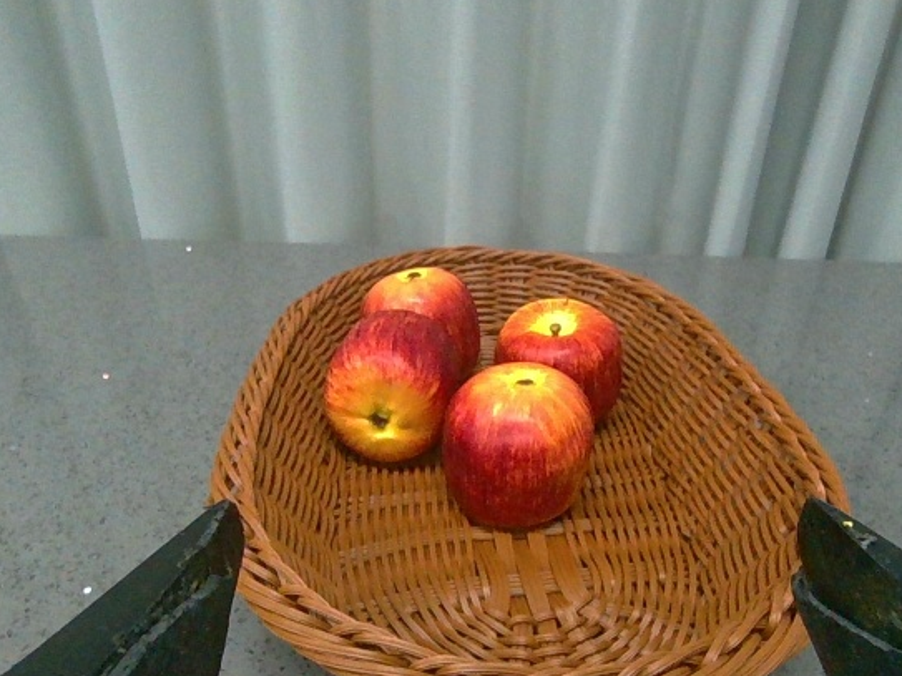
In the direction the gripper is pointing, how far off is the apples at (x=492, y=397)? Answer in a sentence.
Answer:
Moving straight along its axis, the tool tip reaches the level of the apples at (x=492, y=397) after 0.161 m.
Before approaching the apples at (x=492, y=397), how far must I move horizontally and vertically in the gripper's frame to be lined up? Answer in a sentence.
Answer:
The in-plane displacement from the gripper axis to the apples at (x=492, y=397) amounts to 0.010 m to the right and 0.081 m down.
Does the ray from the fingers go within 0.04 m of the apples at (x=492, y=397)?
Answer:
No
